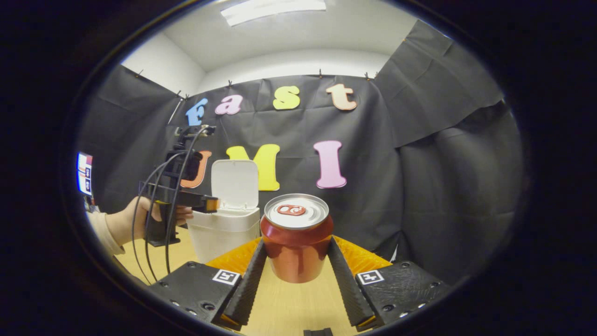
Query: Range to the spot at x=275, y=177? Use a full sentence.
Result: The camera's distance to the spot at x=275, y=177 comes out to 854 mm.
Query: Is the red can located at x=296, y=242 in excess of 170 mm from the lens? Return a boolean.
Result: false
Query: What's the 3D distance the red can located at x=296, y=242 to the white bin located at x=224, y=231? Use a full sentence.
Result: The white bin located at x=224, y=231 lies at a distance from the red can located at x=296, y=242 of about 309 mm.
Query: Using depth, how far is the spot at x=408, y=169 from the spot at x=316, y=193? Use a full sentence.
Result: A string stretched from the spot at x=408, y=169 to the spot at x=316, y=193 would measure 542 mm.
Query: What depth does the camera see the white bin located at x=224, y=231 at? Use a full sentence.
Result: From where the picture was taken, the white bin located at x=224, y=231 is about 318 mm away.
